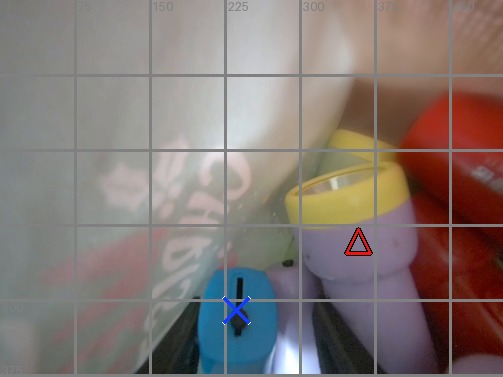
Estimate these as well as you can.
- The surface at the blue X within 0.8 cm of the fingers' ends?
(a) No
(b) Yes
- (a)
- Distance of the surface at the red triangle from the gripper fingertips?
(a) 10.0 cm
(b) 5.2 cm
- (b)
